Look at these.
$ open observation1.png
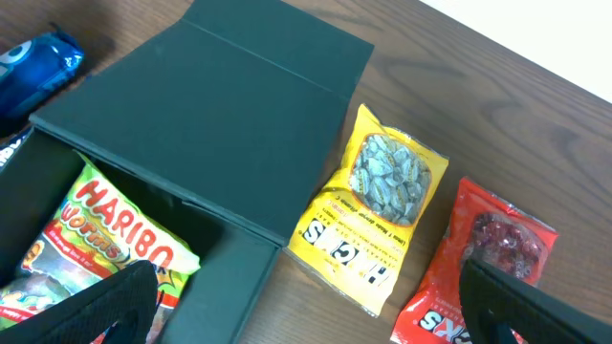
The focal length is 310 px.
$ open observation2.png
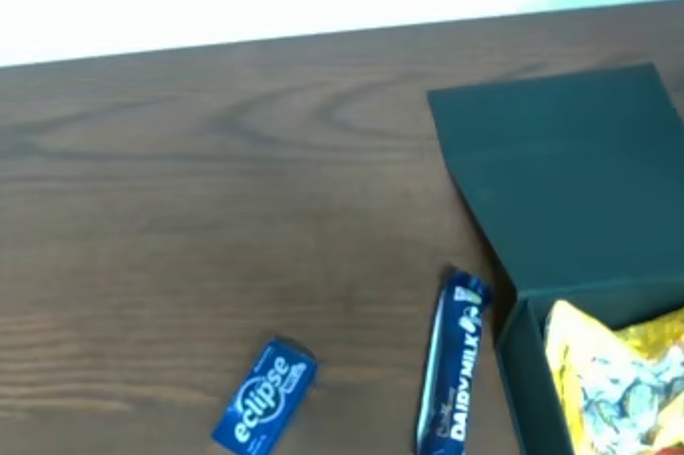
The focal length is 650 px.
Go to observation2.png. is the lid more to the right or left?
Right.
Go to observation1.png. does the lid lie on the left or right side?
Left.
